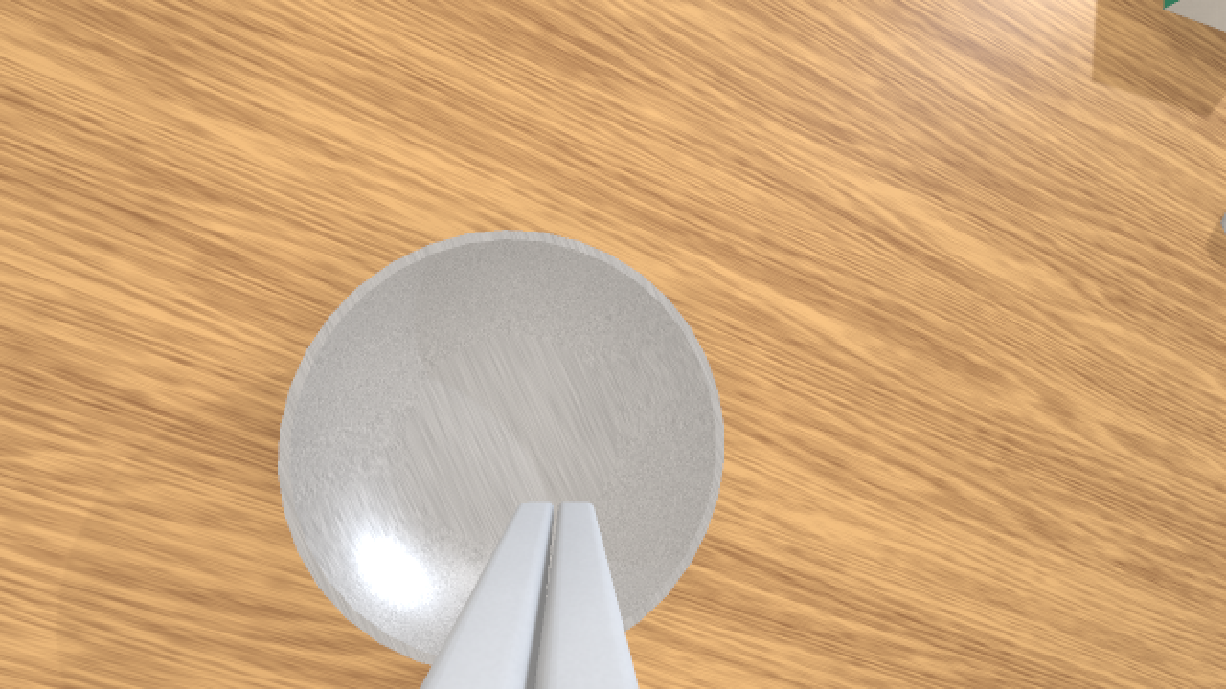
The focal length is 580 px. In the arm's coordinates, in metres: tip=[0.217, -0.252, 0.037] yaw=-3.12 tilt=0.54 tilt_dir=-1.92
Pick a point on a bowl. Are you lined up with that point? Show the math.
Bowl: pixel (495, 425)
Spot straight below the gripper: (523, 455)
Error right in the image ≈ -0.010 m
Error up in the image ≈ 0.010 m
Image right, in the arm's axes = (cos(yaw), sin(yaw)) = (cos(-3.12), sin(-3.12)) = (-1.000, -0.022)
Image up, in the arm's axes = (-sin(yaw), cos(yaw)) = (0.022, -1.000)
Move = error right × image right + error up × image up = -0.010 × (-1.000, -0.022) + 0.010 × (0.022, -1.000) = (0.010, -0.010) m
New position = tip + move = (0.217, -0.252) + (0.010, -0.010) = (0.227, -0.262) m
Length of the move = √(0.010² + (-0.010)²) = 0.014 m
Lined up (within 0.02 m)? 0.014 < 0.02, so yes
